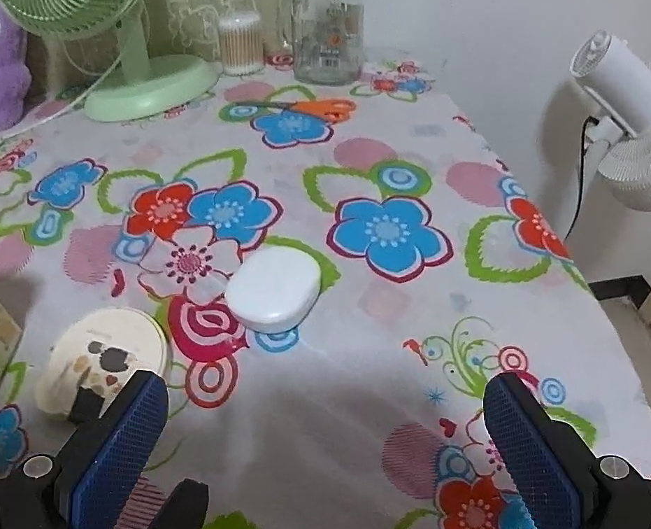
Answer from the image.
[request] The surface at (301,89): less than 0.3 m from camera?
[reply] No
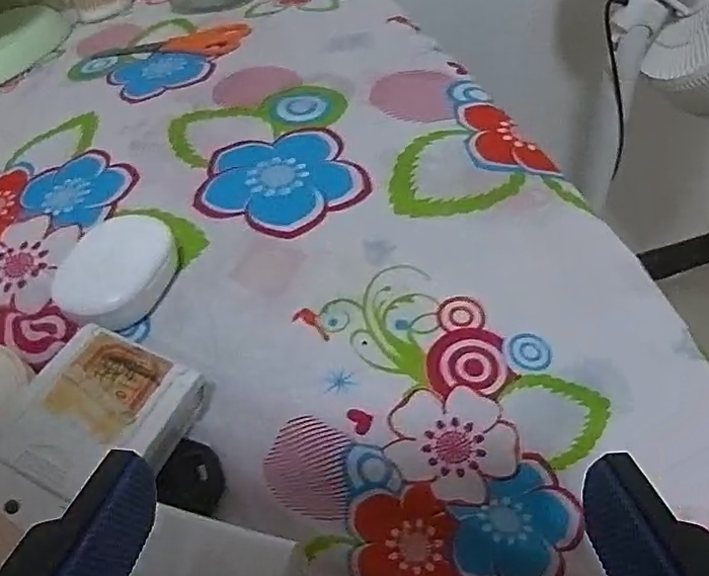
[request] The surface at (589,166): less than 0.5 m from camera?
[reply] No
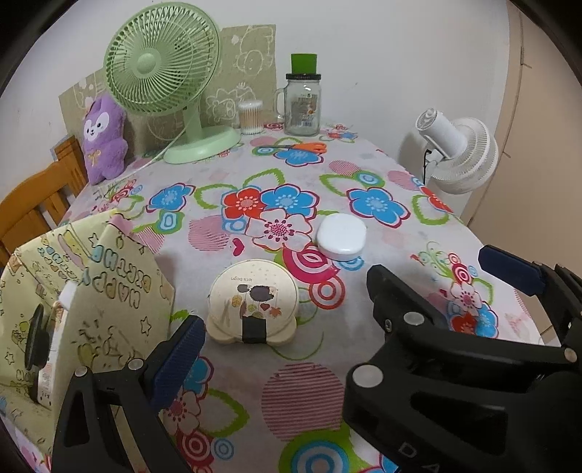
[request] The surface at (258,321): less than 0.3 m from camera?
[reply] Yes
